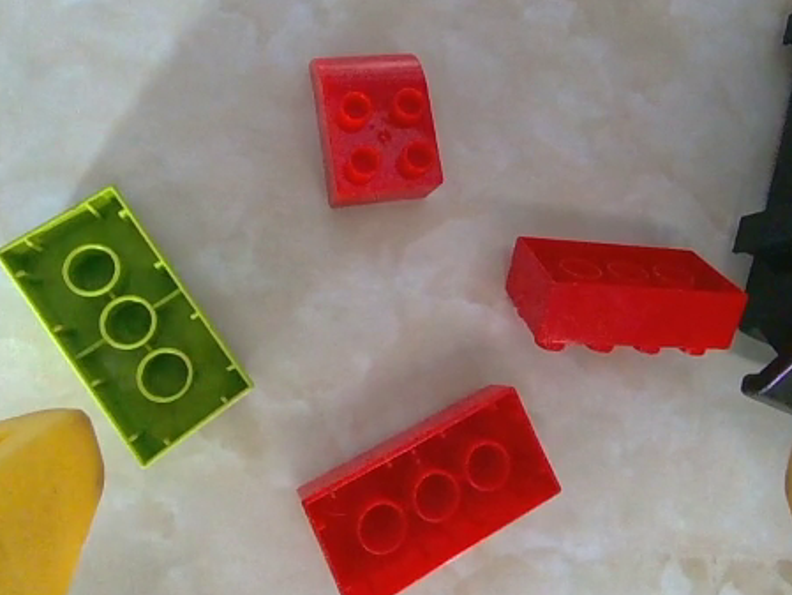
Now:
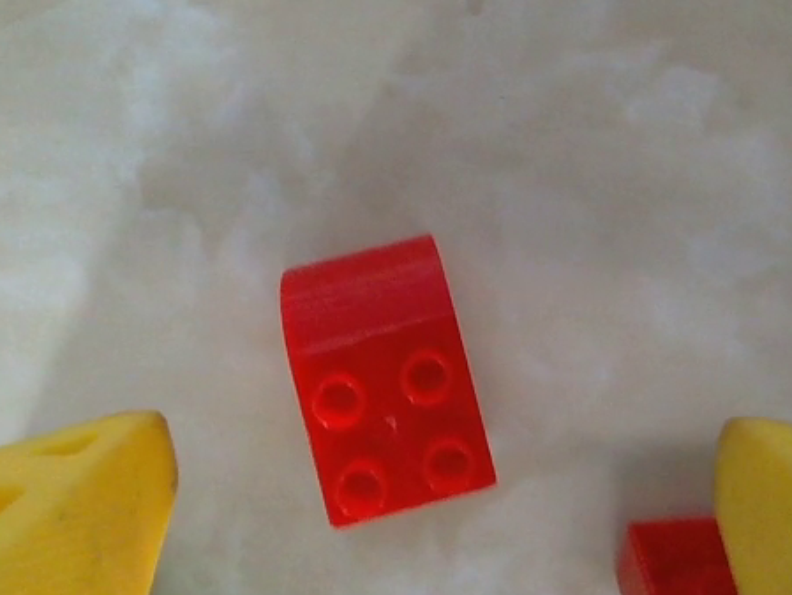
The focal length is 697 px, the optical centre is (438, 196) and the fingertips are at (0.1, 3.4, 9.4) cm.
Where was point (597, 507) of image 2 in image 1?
[495, 243]
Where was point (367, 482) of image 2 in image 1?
[366, 159]
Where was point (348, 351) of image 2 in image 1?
[362, 84]
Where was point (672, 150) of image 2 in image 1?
[550, 39]
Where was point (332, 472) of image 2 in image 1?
[343, 153]
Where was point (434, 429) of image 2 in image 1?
[411, 136]
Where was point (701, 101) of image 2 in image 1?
[567, 15]
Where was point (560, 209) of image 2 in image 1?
[483, 59]
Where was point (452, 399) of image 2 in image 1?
[423, 120]
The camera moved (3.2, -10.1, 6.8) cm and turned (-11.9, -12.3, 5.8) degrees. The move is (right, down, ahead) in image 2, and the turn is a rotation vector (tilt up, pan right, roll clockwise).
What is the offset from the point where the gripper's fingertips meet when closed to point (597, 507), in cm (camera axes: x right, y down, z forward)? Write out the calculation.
Match in image 1: (495, 243)
Lens distortion: small
With the camera's turn undone = (495, 243) rotated by (11.9, 12.3, -5.8) degrees = (649, 82)
Shift in y = 82 - 507 = -425 px
Pixels from centre = 82 - 196 = -114 px
Depth = (focal length * move down - pixels from centre * move ahead) / shift = (697 * (-10.1) - (-114) * 6.8) / (-425) = (-7039.7 - (-775.2)) / (-425) = -6264.5 / (-425) = 14.7 cm
Right of the camera = (x - centre x) * depth / focal length = (597 - 438) * 14.7 / 697 = 3.4 cm
Down from the camera = (y - centre y) * depth / focal length = (507 - 196) * 14.7 / 697 = 6.6 cm
From the fingertips = (right, down, depth) - fingertips = (3.4, 6.6, 14.7) - (0.1, 3.4, 9.4) = (3.3, 3.2, 5.3) cm
If I closed now, would that point be between the fingertips? no
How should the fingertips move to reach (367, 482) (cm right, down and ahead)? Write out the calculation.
Match in image 1: (366, 159)
Lens distortion: small
With the camera's turn undone = (366, 159) rotated by (11.9, 12.3, -5.8) degrees = (506, 10)
Shift in y = 10 - 482 = -472 px
Pixels from centre = 10 - 196 = -186 px
Depth = (focal length * move down - pixels from centre * move ahead) / shift = (697 * (-10.1) - (-186) * 6.8) / (-472) = (-7039.7 - (-1264.8)) / (-472) = -5774.9 / (-472) = 12.2 cm
Right of the camera = (x - centre x) * depth / focal length = (367 - 438) * 12.2 / 697 = -1.2 cm
Down from the camera = (y - centre y) * depth / focal length = (482 - 196) * 12.2 / 697 = 5.0 cm
From the fingertips = (right, down, depth) - fingertips = (-1.2, 5.0, 12.2) - (0.1, 3.4, 9.4) = (-1.3, 1.6, 2.8) cm
If I closed now, would that point be between the fingertips? no
